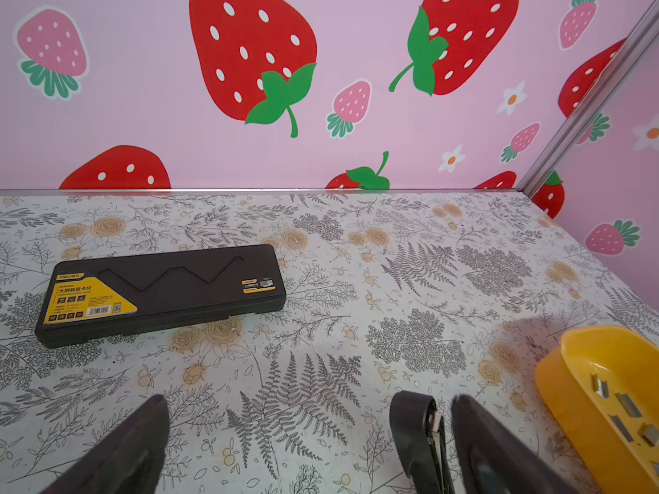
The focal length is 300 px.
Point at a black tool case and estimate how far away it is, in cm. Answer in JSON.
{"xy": [133, 294], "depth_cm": 32.7}
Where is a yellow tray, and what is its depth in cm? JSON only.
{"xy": [599, 355], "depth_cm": 40.5}
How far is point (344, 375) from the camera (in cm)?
33.8
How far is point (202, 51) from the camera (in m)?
0.40
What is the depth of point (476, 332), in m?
0.42
